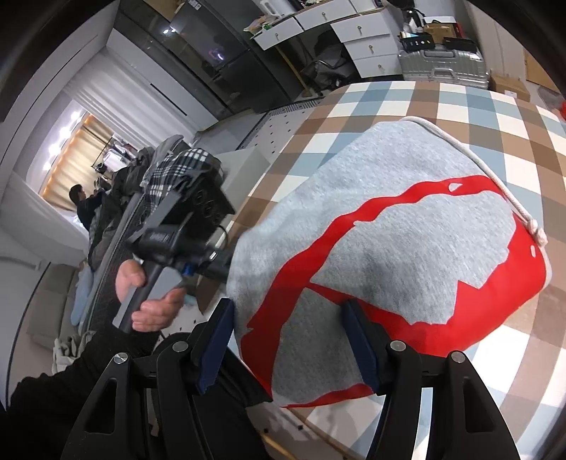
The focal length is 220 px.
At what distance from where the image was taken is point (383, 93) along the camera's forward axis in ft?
1.175

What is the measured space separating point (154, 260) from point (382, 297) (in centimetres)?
16.9

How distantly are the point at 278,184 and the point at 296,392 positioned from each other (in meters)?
0.327

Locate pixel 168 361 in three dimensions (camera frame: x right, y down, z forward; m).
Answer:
(-0.045, 0.043, 0.062)

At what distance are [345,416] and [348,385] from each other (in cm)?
10.3

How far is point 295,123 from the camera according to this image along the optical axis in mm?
1308

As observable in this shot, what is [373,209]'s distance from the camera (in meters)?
0.144

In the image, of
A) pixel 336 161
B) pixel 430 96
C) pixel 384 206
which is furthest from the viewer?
pixel 430 96

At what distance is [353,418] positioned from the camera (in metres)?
0.157

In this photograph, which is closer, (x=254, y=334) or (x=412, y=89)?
(x=254, y=334)

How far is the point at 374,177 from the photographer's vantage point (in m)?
0.171

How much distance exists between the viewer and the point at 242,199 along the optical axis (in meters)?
0.428

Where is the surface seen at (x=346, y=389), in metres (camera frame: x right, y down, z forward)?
(0.034, 0.089, 0.109)

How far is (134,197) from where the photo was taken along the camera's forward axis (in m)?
1.225

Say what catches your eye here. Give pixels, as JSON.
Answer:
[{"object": "silver suitcase", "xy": [442, 67]}, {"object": "person", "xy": [81, 205]}, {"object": "white drawstring", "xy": [509, 198]}, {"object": "checked table cover", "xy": [460, 106]}]

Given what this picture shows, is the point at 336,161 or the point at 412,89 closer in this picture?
the point at 336,161

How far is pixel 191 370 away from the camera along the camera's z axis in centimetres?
6.5

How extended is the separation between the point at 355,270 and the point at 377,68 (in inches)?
55.32
